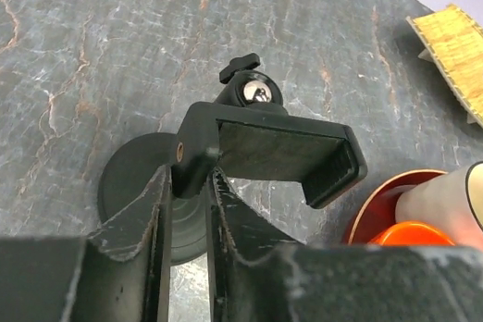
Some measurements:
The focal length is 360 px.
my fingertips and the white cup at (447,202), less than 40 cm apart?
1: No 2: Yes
2
